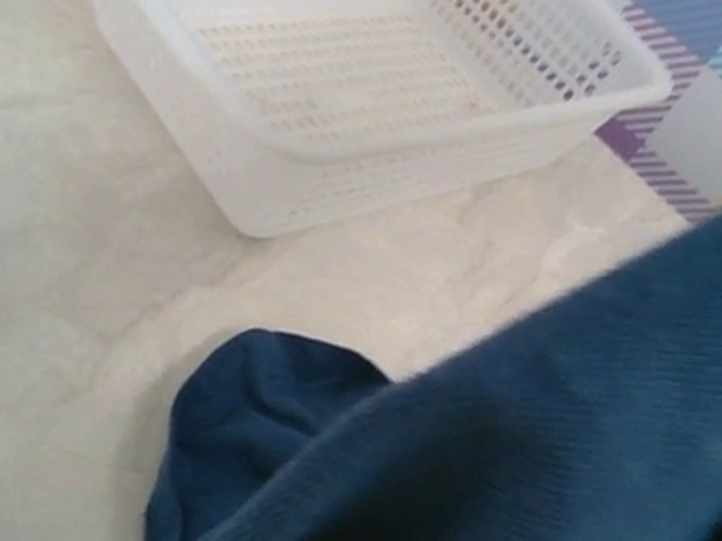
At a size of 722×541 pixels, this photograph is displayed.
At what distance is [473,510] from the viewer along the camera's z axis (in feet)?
0.254

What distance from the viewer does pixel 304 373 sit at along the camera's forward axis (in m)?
0.405

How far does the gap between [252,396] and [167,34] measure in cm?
17.1

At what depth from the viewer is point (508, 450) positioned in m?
0.074

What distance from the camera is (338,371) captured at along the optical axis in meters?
0.409

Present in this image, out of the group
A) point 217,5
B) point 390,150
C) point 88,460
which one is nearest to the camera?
point 88,460

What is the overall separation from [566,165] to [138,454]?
0.415m

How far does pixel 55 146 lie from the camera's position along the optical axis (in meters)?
0.461

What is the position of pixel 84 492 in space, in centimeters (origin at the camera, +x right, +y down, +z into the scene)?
(-11.5, 9.3, 34.1)

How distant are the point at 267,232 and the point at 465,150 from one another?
12.2 centimetres

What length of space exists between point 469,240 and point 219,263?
0.173 meters

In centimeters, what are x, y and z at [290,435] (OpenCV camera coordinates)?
(-3.2, 7.5, 36.9)

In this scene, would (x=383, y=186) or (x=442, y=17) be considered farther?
(x=442, y=17)

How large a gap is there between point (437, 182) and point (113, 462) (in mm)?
261

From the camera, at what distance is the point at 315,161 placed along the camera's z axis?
0.373 meters

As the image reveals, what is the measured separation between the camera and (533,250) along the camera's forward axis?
0.554 meters

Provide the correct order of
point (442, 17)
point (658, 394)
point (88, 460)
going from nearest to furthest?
point (658, 394) < point (88, 460) < point (442, 17)

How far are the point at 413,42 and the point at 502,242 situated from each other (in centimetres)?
20.4

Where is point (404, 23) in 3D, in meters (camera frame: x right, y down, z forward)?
(0.036, -0.199, 0.677)

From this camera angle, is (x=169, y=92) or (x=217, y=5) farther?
(x=217, y=5)

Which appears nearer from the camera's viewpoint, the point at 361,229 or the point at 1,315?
the point at 1,315

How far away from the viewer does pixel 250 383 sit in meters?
0.386

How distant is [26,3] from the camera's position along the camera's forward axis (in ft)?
1.739
